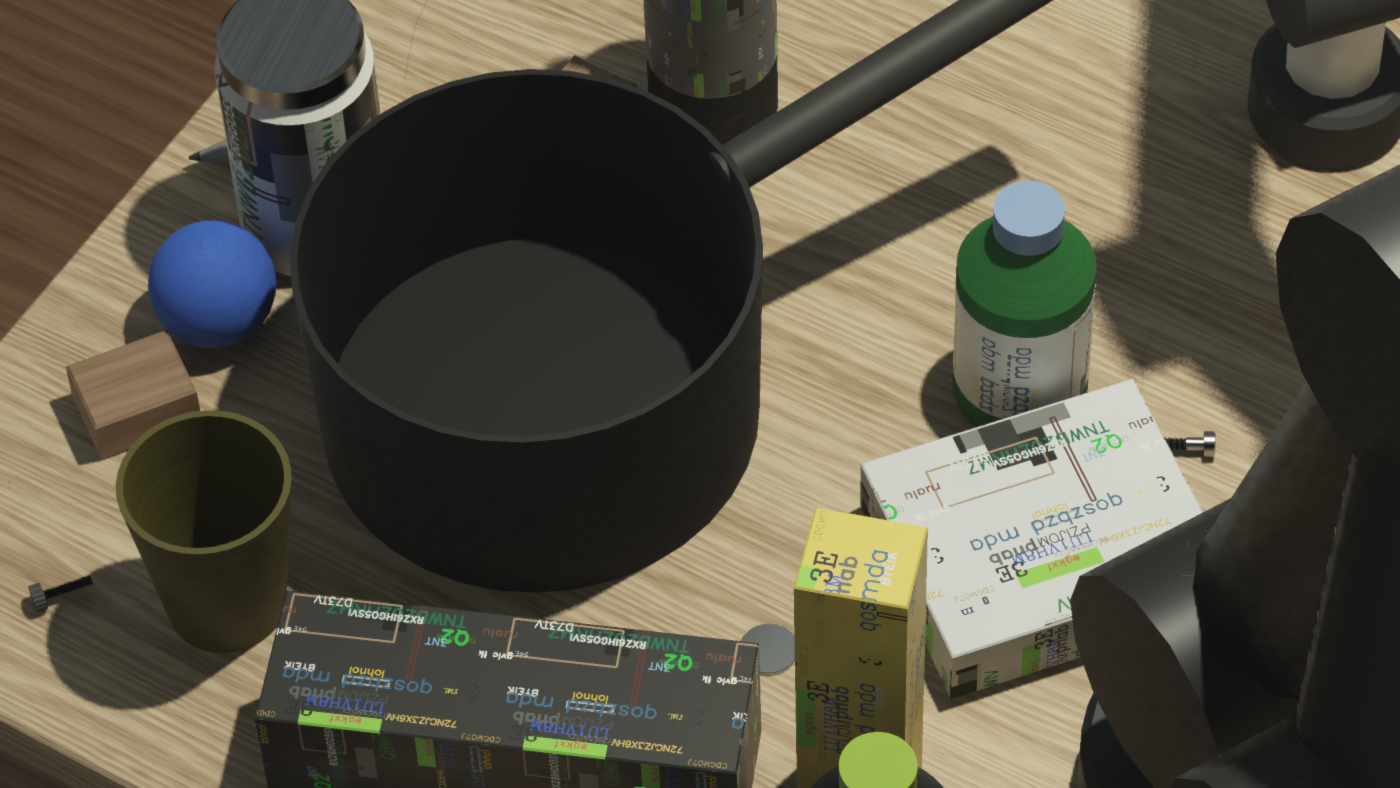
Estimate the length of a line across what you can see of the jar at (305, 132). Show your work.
True span ≈ 6.2 cm
Edges: (226, 142), (364, 125)
Span in the image = √((364 − 226)² + (142 − 125)²) = 139 px
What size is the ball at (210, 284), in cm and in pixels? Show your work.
True span ≈ 5.6 cm
Edges: (148, 284), (275, 284)
Span in the image = 275 − 148 = 127 px
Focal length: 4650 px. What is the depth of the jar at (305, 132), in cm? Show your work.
Depth = focal length × true span ÷ span in the image = 4650 × 6.2 ÷ 139 = 207.4 cm
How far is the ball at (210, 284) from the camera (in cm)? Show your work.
Depth = focal length × true span ÷ span in the image = 4650 × 5.6 ÷ 127 = 205.0 cm
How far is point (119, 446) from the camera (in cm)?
204.5
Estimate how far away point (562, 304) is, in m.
2.087
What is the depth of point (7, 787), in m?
2.787
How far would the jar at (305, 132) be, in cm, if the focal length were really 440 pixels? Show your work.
Depth = focal length × true span ÷ span in the image = 440 × 6.2 ÷ 139 = 19.6 cm
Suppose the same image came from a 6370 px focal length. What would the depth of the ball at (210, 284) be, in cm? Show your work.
Depth = focal length × true span ÷ span in the image = 6370 × 5.6 ÷ 127 = 280.9 cm
